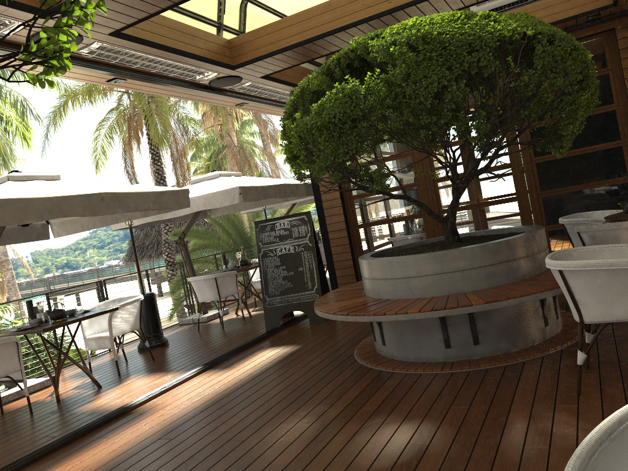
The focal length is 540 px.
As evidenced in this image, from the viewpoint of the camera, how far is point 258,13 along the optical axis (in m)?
6.38

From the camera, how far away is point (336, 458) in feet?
9.45

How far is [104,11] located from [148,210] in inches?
183

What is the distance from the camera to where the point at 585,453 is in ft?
3.05

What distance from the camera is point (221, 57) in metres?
5.51

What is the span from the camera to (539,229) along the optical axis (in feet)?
14.3

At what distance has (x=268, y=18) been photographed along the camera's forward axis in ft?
21.6

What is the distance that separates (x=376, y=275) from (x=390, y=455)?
6.10 feet

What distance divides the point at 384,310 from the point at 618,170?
174 inches

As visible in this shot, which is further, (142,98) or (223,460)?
(142,98)

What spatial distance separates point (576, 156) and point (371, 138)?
2.97 metres

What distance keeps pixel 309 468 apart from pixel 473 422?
0.94m

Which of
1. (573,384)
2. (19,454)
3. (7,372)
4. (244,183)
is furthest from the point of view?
(244,183)

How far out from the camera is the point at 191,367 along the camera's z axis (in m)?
5.65

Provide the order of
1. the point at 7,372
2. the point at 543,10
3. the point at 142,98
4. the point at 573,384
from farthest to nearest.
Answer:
the point at 142,98 > the point at 543,10 > the point at 7,372 > the point at 573,384

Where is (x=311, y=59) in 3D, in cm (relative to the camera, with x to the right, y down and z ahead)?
(-3, -179, 587)

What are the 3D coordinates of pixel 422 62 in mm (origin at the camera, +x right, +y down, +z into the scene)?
(692, -1041, 3477)

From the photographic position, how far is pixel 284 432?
3.39 meters

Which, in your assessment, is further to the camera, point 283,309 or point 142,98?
point 142,98

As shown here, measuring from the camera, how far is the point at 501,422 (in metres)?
2.94

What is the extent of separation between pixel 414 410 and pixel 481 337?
1.01m

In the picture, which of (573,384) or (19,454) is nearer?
(573,384)

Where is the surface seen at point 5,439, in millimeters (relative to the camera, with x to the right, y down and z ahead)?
(-2469, 1713, 4347)
